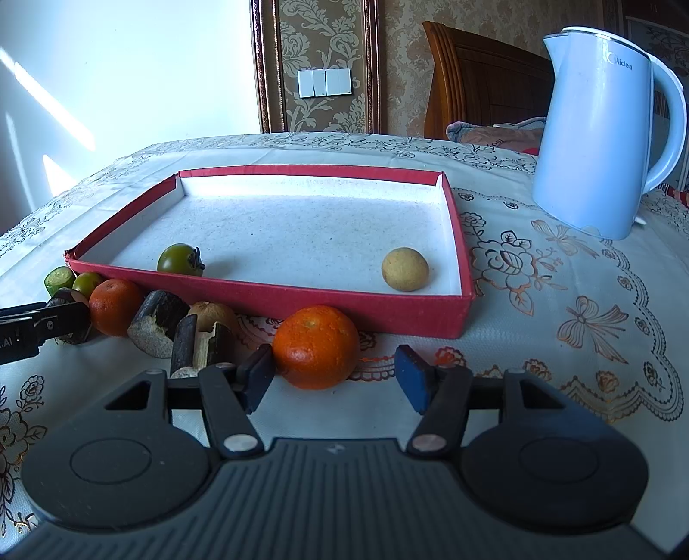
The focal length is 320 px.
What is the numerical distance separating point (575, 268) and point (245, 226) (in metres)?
0.307

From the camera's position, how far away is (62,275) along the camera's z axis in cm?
20.4

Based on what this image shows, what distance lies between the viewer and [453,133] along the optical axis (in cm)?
100.5

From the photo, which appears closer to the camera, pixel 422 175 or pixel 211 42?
pixel 422 175

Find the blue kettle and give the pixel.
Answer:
(603, 129)

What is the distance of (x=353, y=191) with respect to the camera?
12.95 inches

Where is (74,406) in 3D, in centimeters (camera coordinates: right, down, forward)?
(-15.9, 8.2, 13.6)

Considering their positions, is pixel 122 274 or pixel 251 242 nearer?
pixel 122 274

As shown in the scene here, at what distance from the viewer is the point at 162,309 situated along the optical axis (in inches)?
6.52

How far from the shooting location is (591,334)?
0.164 meters

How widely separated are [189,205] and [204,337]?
253 mm

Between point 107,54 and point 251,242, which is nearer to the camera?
point 251,242

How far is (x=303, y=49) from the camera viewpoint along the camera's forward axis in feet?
2.619

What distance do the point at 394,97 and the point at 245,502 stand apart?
1236mm

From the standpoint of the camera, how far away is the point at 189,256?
0.208 metres

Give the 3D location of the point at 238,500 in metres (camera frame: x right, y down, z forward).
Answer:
(-0.015, 0.036, 0.040)

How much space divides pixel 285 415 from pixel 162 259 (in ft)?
0.469

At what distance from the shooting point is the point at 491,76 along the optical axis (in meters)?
1.030
